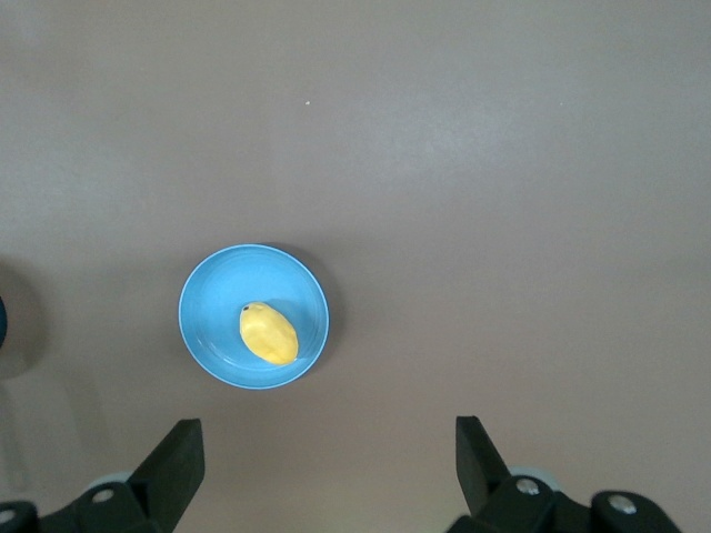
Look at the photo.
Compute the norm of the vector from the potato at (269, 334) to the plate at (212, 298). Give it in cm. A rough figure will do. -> 11cm
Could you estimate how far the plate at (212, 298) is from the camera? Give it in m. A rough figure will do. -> 0.58m
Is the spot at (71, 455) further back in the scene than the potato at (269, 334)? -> Yes
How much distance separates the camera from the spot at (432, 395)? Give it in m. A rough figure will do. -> 0.60m
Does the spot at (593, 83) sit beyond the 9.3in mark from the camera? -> Yes
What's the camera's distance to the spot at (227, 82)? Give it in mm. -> 528mm
